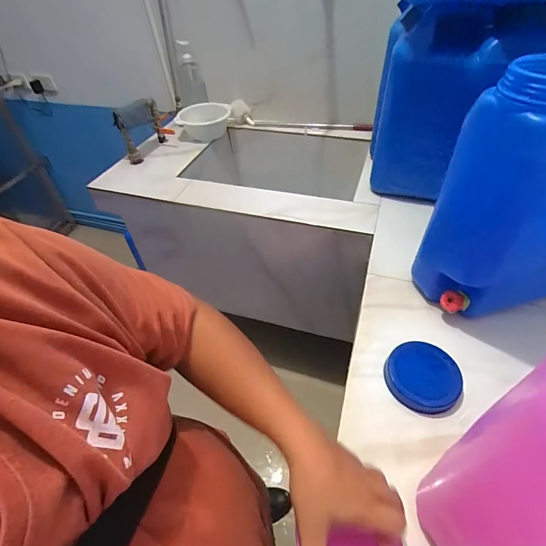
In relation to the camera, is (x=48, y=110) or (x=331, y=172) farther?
(x=48, y=110)

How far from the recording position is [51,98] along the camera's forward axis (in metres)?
1.658

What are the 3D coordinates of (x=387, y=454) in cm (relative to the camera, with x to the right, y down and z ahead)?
(17.2, 27.1, 48.6)

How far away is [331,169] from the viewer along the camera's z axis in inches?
54.05

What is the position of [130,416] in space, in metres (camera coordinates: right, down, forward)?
(-0.109, 0.110, 0.248)

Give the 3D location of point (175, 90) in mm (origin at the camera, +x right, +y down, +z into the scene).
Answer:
(-446, -834, 1488)

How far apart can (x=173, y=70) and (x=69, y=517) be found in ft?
5.190

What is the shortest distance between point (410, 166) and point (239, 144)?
0.739m

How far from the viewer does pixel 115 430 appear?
0.218 metres

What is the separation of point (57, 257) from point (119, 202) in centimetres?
92.8

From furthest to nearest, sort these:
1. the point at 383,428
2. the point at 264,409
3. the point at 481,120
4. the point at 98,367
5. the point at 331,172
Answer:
1. the point at 331,172
2. the point at 383,428
3. the point at 481,120
4. the point at 264,409
5. the point at 98,367

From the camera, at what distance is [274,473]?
1207 millimetres

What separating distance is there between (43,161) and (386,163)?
197.0cm

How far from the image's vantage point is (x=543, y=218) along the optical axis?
49.5cm

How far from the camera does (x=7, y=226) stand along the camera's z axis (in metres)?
0.226

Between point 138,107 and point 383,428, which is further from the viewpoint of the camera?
point 138,107

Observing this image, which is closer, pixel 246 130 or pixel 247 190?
pixel 247 190

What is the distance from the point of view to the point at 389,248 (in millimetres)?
972

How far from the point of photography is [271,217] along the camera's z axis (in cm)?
91.6

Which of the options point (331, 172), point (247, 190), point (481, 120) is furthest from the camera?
point (331, 172)

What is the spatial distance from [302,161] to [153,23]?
75.7cm

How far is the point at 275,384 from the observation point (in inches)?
14.93

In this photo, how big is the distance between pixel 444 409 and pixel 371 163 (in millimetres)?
711
